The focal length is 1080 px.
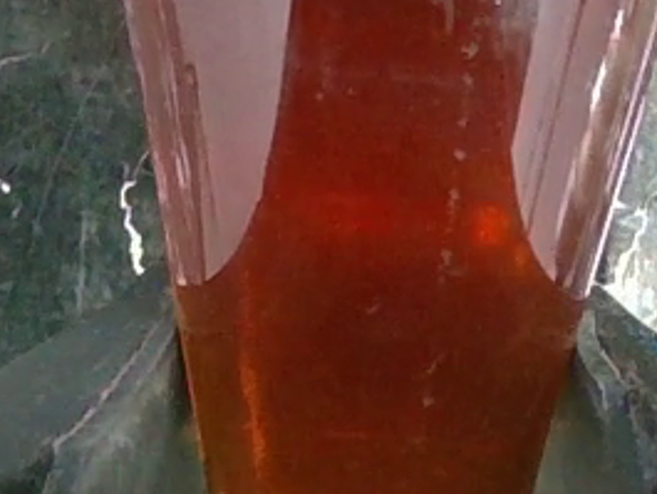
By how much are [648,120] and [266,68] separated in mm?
201

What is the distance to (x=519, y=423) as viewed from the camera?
10.6 centimetres

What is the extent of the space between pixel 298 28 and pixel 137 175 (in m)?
0.167

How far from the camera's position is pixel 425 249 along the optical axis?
91mm

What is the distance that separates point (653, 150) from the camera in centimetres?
26.6

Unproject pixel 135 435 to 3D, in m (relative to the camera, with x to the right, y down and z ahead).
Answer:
(-0.016, 0.015, 0.093)

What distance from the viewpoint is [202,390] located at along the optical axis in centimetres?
10.9

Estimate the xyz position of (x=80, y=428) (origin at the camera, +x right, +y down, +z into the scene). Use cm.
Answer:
(-1.9, 1.4, 8.5)

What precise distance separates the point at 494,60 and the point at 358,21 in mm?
11

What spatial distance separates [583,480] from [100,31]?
0.166m

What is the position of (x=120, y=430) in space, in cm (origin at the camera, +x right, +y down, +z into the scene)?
(-1.6, 1.4, 8.8)

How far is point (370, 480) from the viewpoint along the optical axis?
10.6cm

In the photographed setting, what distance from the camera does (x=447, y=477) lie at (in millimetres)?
107

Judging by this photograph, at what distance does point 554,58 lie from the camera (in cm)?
8.3

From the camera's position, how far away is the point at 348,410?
0.102m

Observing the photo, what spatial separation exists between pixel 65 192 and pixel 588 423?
0.166 meters

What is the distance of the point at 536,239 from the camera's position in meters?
0.093
